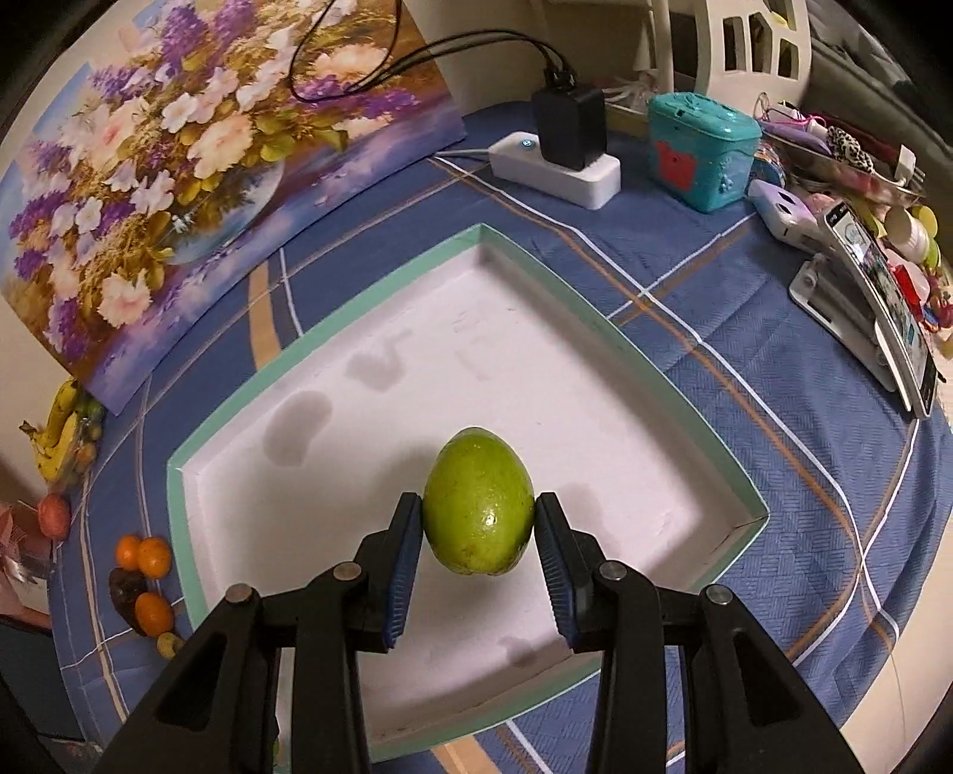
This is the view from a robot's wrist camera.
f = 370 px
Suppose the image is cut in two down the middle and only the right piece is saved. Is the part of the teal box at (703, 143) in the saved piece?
Yes.

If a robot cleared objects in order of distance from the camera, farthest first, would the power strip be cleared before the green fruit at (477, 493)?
Yes.

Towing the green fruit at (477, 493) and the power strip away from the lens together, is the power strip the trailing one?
No.

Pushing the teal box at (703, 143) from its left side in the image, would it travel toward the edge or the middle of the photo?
The edge.

